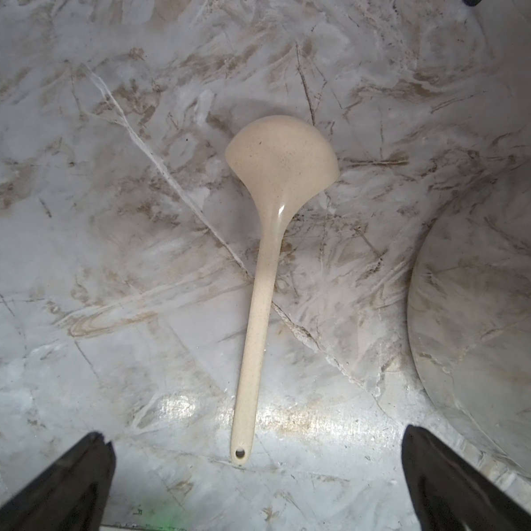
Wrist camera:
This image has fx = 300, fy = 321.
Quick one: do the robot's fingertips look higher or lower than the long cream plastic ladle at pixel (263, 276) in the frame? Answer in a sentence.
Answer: The robot's fingertips are lower in the frame.
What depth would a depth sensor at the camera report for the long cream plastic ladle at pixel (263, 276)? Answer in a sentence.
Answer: Looking through the camera, the long cream plastic ladle at pixel (263, 276) is about 0.224 meters away.
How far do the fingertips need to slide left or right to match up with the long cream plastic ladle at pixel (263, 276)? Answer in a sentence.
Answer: For the fingers to line up with the long cream plastic ladle at pixel (263, 276), the hand should shift 0.004 meters to the right.
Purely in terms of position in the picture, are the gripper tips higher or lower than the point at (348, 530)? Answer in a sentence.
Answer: In the picture, the gripper tips appear higher than the point at (348, 530).
